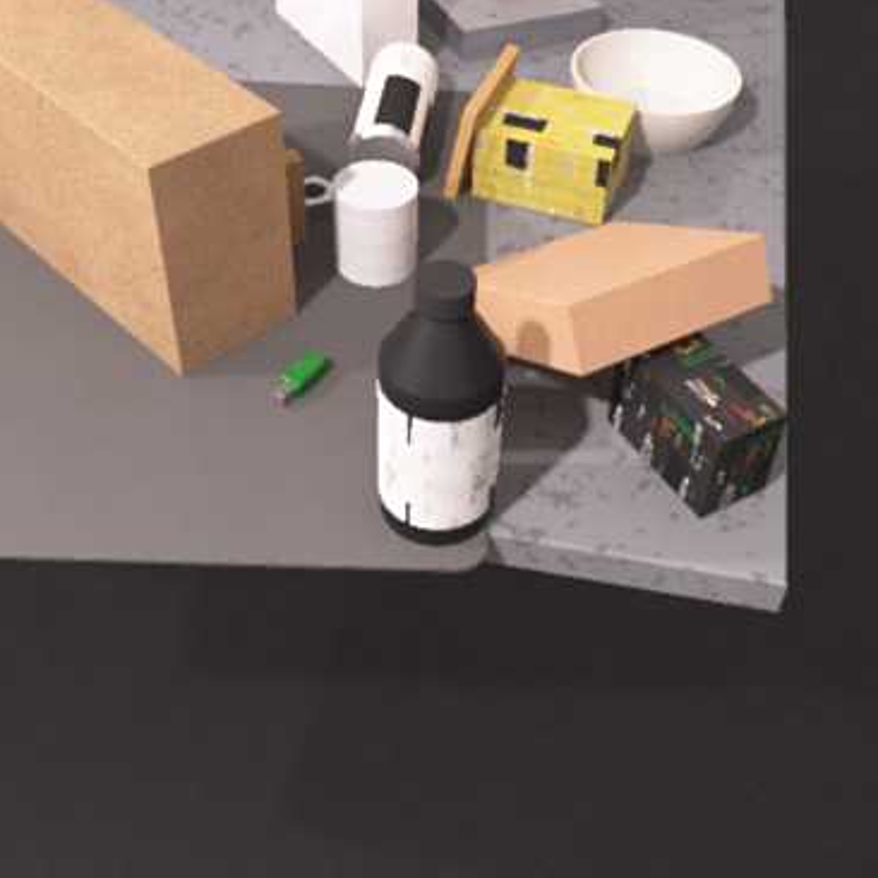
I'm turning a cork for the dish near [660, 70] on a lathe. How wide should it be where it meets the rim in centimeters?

13.0 cm.

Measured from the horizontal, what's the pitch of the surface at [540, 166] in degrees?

90 deg.

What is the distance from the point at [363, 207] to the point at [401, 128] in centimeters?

12.1 cm.

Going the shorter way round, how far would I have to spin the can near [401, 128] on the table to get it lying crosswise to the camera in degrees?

84 deg.

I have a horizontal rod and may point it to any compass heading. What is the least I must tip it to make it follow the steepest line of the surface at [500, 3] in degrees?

0 deg.

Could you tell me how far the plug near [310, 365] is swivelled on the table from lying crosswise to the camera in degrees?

58 deg.

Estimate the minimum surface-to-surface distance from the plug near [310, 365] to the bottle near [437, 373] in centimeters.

8.4 cm.

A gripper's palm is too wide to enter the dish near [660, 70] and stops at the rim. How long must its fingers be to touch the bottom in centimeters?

4.3 cm.

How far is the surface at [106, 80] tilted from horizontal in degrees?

0 deg.

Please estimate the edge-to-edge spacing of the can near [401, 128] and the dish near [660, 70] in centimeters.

10.7 cm.

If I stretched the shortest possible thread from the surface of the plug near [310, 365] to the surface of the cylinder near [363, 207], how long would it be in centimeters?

8.4 cm.

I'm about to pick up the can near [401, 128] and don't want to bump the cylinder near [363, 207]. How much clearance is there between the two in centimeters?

5.6 cm.

